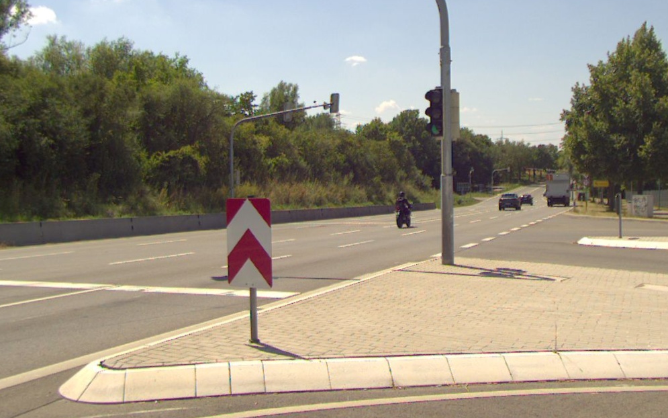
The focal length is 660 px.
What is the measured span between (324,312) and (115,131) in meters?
28.4

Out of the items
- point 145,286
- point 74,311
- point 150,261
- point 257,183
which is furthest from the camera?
point 257,183

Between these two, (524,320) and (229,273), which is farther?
(524,320)

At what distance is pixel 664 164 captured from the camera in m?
38.7

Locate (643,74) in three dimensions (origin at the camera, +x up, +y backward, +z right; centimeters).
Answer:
(760, -3865, 1826)

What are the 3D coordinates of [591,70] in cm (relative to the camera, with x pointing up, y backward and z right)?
(833, -4107, 1609)

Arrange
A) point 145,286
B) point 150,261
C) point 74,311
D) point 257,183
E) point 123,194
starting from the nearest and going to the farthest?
1. point 74,311
2. point 145,286
3. point 150,261
4. point 123,194
5. point 257,183

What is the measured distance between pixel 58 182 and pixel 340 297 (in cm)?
2526

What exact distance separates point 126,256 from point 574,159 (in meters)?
33.5

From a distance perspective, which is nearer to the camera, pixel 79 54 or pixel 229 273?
pixel 229 273

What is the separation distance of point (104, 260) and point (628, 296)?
1134 cm

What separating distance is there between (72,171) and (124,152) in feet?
10.3

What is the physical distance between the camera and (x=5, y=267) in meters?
14.1

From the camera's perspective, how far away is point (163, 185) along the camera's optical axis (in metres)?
35.9

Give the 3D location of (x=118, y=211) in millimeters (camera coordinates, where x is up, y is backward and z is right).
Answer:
(-112, -30296, -9832)

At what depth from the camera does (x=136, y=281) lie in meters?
11.3

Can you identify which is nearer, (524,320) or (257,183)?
(524,320)

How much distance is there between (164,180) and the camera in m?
36.0

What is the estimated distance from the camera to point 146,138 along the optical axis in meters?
36.8

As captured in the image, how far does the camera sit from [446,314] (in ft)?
23.5

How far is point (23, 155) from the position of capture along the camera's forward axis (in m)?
28.1

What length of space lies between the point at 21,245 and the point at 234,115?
24903 millimetres

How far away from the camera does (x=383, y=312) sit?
7147 mm
